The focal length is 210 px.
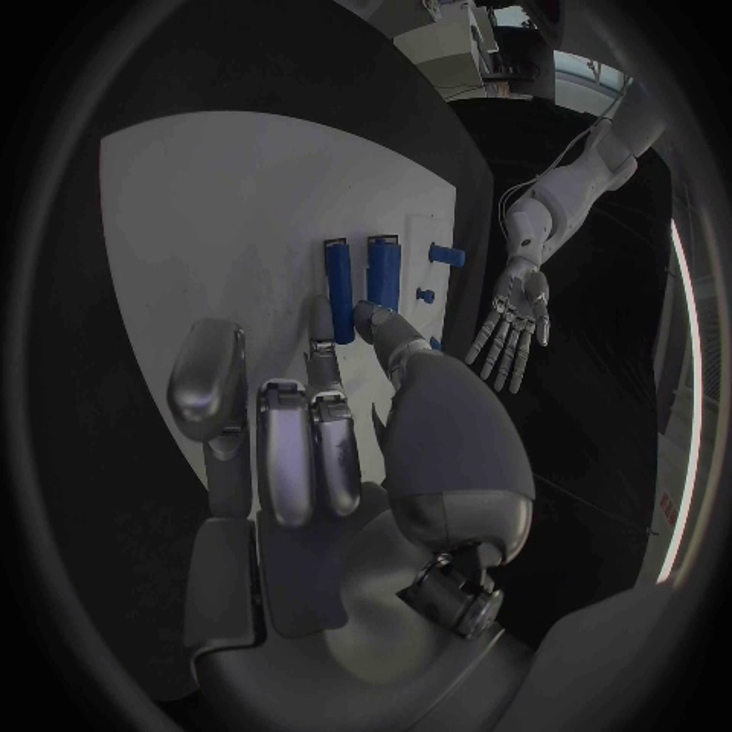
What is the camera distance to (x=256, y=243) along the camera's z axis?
104mm

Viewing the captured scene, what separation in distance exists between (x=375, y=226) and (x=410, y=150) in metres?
0.10

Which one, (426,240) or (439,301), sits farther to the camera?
(439,301)

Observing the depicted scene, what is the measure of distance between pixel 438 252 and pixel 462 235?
185 mm

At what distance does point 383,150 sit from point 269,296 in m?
0.15

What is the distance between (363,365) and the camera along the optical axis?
212 mm

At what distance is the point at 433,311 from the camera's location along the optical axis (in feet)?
1.03

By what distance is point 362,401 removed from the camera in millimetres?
221

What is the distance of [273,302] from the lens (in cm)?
12.4

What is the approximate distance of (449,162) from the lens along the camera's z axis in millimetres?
246

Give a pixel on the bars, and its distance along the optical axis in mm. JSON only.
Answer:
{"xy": [382, 273], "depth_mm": 152}

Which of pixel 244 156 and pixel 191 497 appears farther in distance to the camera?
pixel 191 497

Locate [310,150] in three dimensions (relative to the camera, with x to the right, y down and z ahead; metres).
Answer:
(-0.035, -0.117, 0.108)

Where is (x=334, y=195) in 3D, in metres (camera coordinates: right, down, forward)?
(-0.020, -0.101, 0.133)

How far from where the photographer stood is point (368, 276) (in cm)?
16.3

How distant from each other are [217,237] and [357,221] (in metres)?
0.11

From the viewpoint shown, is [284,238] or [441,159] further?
[441,159]

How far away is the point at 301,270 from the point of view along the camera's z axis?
0.13 m
